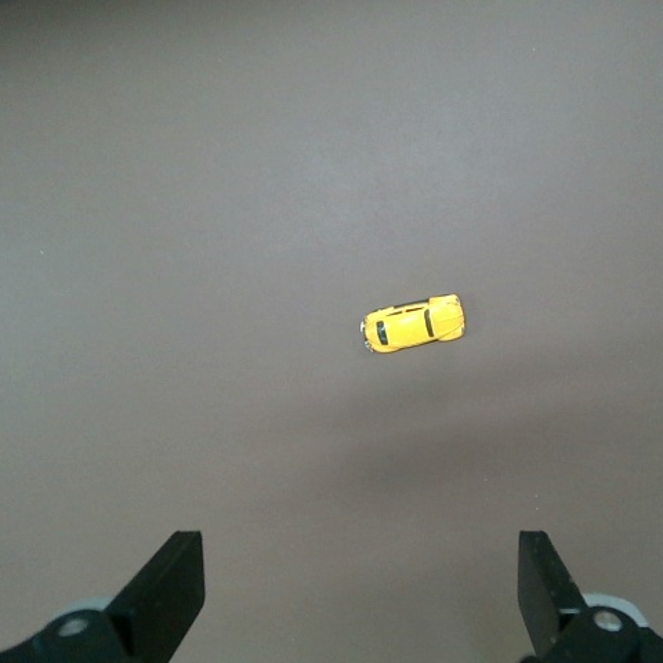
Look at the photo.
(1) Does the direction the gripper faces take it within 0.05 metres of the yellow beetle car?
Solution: no
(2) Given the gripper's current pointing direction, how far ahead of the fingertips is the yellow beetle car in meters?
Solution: 0.393 metres along the approach axis.
